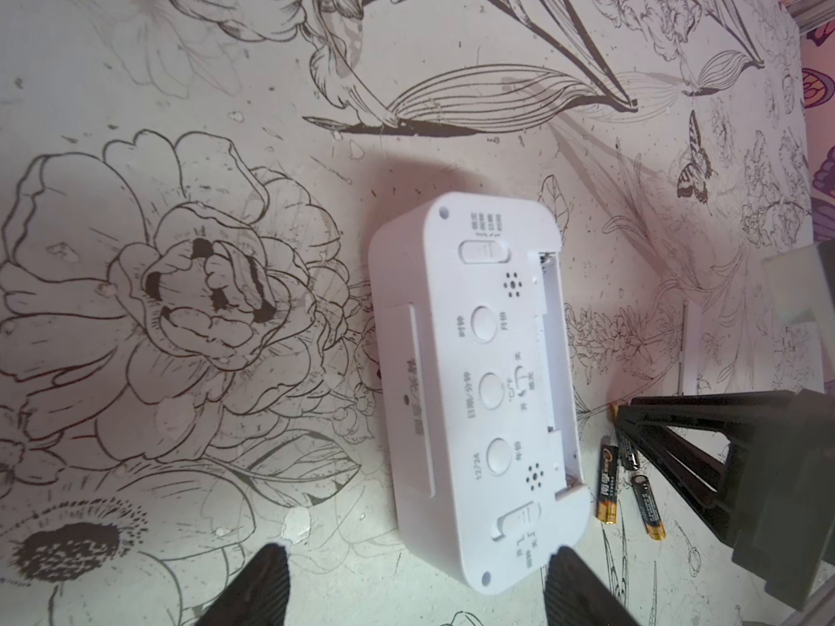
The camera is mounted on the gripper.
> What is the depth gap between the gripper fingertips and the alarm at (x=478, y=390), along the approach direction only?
6.1 cm
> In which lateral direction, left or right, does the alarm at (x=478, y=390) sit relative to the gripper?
Right
